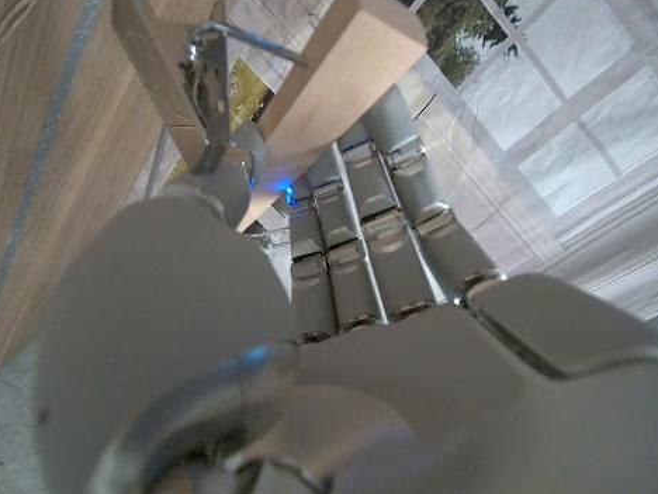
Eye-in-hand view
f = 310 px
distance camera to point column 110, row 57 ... 32 cm
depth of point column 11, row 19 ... 21 cm
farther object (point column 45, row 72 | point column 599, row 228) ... point column 599, row 228
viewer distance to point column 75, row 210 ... 48 cm
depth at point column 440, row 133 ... 51 cm
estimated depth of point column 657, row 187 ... 50 cm
